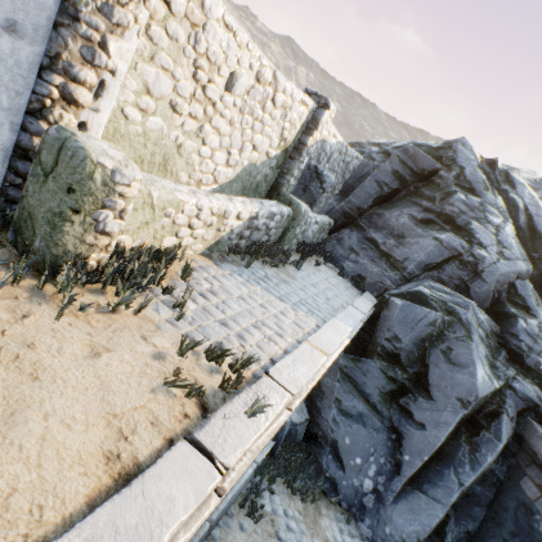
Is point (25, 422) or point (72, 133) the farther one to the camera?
point (72, 133)

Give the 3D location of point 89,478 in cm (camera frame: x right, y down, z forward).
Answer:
(-101, 115, 216)

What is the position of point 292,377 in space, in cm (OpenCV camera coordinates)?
(22, 112, 421)

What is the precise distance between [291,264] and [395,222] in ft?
13.1

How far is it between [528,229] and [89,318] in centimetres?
1154

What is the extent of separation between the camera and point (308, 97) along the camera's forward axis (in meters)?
8.44

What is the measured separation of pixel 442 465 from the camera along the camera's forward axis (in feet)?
26.8

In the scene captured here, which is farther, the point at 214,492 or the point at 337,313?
the point at 337,313

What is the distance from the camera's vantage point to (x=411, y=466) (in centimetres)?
808

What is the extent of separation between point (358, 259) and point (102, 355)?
9124mm

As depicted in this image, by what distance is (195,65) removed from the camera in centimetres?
520

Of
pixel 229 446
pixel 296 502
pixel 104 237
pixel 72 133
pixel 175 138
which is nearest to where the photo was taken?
pixel 229 446

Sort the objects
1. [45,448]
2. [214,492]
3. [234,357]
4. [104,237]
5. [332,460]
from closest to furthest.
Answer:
1. [45,448]
2. [214,492]
3. [104,237]
4. [234,357]
5. [332,460]

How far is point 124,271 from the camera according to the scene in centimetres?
430

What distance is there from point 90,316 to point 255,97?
15.5 feet

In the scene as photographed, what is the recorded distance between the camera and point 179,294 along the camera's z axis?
4.79 metres

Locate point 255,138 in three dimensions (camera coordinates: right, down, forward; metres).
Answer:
(-0.30, -2.34, 7.55)

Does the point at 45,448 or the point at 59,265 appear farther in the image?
the point at 59,265

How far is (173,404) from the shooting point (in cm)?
305

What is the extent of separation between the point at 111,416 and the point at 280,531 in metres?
5.52

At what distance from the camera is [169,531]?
2006mm

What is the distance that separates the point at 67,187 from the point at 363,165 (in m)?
12.4

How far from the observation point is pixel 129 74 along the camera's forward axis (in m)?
4.43
